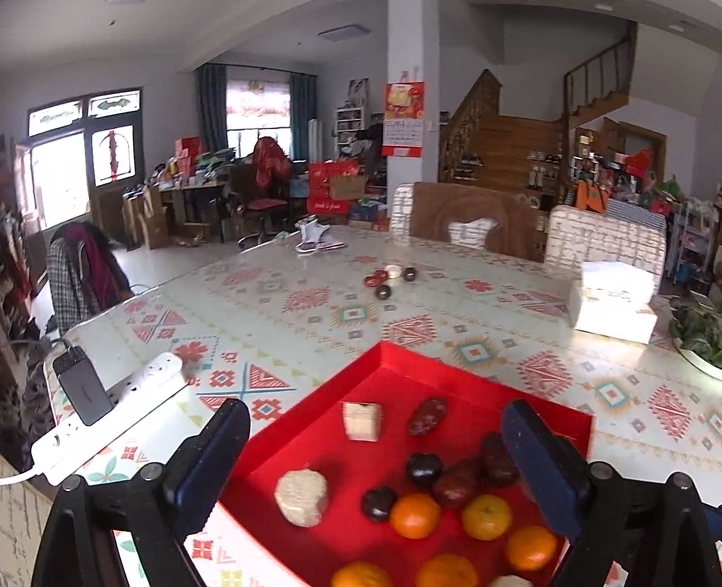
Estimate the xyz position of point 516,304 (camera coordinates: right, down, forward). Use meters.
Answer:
(0.257, 0.016, 0.497)

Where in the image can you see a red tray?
(471, 395)

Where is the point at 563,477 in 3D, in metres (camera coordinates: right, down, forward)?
(0.049, 0.045, 0.059)

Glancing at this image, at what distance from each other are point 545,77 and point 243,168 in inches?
181.79

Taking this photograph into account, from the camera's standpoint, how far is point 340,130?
21.352 ft

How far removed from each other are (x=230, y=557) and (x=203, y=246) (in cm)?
378.7

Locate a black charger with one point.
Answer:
(84, 387)

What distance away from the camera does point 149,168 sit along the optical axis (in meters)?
4.114

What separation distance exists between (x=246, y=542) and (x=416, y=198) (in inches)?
39.75

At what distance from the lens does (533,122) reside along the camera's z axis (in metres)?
3.578

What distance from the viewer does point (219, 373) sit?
350mm

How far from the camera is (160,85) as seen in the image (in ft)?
12.303

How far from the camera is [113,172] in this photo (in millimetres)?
3608

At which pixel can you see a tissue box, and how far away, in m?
(614,304), 0.373 m

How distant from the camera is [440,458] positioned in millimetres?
240

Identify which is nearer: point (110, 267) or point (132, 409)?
point (132, 409)

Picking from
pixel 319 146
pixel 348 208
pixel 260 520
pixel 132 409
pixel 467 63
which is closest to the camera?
pixel 260 520

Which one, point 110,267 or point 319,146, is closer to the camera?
point 110,267

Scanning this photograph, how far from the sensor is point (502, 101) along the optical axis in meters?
4.266

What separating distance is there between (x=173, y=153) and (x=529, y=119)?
5.444 metres
